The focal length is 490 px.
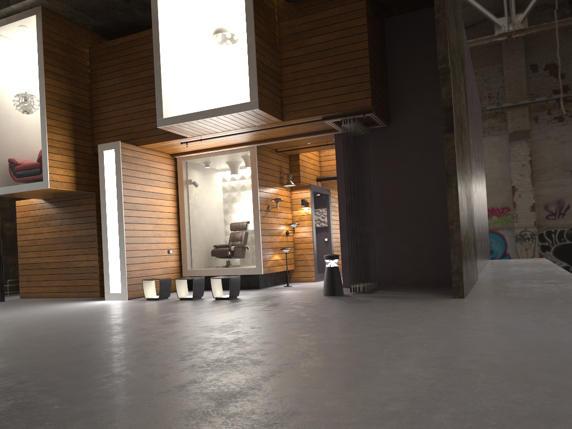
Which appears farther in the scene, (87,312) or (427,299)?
(87,312)

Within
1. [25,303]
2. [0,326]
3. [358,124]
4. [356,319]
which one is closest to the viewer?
[356,319]

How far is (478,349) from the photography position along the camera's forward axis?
12.1ft

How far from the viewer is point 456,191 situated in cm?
695

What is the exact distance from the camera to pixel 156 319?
252 inches

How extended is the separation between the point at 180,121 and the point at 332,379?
6.46 meters

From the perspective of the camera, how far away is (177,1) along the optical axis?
30.2 ft

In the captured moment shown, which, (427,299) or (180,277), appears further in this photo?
(180,277)

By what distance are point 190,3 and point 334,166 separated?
17.4ft

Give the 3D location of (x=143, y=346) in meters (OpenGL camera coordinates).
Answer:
(-1.31, -0.99, -4.57)

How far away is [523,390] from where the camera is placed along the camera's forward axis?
2661 millimetres

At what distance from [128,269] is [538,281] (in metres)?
7.64

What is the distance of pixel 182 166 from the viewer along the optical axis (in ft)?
36.4

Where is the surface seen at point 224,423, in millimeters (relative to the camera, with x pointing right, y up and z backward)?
(-299, -891, -2396)

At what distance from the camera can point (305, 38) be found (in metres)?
8.54

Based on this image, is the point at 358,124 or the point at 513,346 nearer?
the point at 513,346

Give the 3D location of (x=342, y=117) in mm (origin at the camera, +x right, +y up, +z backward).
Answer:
(946, 2051, -8341)

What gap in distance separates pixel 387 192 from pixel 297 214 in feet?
9.79

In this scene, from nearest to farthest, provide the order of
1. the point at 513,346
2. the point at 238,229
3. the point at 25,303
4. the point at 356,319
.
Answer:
the point at 513,346
the point at 356,319
the point at 25,303
the point at 238,229

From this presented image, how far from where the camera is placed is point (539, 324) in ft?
15.0

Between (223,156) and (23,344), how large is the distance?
6.64 m

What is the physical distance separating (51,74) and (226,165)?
4172 mm

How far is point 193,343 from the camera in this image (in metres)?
4.58
